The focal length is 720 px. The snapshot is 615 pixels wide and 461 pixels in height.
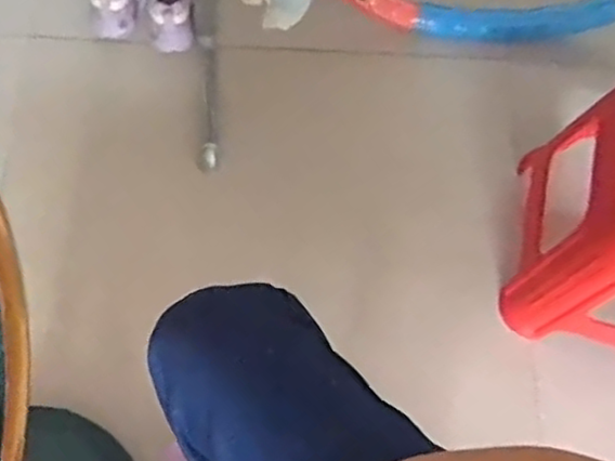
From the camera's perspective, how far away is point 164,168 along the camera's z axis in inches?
56.37

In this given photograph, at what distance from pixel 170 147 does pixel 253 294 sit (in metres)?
0.85

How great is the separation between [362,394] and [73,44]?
97.3 centimetres

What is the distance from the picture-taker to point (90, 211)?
4.694 feet

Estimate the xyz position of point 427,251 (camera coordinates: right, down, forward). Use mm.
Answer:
(211, 40, 1348)

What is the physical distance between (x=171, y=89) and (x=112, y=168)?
0.21 meters

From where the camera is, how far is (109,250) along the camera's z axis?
1469mm

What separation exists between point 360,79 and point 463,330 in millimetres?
476

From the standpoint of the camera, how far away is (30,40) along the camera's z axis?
4.203 feet

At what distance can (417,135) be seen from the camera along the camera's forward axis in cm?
129.3

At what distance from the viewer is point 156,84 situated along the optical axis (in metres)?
1.34

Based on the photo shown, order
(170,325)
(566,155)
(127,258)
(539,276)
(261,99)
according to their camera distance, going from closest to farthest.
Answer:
(170,325), (539,276), (566,155), (261,99), (127,258)

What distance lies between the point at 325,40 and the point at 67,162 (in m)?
0.55

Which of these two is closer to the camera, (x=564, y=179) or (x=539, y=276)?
(x=539, y=276)

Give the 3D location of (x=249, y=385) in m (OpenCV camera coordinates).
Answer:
(-0.051, 0.135, 0.615)

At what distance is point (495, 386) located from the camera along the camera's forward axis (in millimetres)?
1296

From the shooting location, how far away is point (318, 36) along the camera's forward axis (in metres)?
1.25

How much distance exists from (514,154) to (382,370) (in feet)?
1.54

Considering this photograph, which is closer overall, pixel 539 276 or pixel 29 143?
pixel 539 276

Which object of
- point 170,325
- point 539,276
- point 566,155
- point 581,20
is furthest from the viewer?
point 581,20

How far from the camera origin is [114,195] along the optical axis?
4.711 feet

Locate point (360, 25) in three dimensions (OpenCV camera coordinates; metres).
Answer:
(0.080, -0.334, 1.225)
